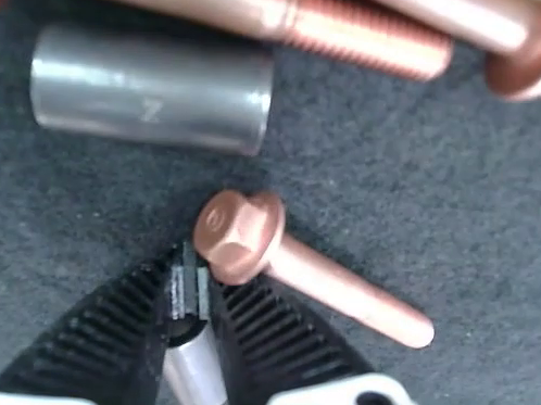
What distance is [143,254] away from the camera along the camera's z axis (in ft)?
0.448

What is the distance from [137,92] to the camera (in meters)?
0.091

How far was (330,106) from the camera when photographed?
0.113m

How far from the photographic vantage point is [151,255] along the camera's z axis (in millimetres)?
137

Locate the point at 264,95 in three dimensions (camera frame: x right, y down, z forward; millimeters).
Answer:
(-1, -21, 95)

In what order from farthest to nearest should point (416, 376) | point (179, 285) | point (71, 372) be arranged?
point (416, 376), point (179, 285), point (71, 372)

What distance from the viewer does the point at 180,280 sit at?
12.0 cm

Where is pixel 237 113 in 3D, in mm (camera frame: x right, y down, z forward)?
(-6, -17, 94)

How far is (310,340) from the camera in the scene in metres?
0.097

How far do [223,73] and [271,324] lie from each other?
0.167ft

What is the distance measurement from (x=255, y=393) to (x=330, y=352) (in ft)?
0.056

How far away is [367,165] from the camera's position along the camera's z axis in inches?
4.84

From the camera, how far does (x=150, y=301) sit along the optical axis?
10.5 cm

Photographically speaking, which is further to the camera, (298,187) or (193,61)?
(298,187)

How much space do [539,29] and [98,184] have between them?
99 mm

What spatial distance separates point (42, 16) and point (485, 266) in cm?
12.8

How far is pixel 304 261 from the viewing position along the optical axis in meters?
0.124

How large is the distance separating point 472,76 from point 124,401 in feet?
0.306

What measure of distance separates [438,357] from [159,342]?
10.4cm

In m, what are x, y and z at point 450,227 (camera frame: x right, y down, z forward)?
(0.047, 0.006, 0.135)

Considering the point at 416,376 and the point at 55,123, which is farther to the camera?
the point at 416,376

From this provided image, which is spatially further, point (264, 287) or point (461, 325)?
point (461, 325)

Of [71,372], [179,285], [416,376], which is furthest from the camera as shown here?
[416,376]
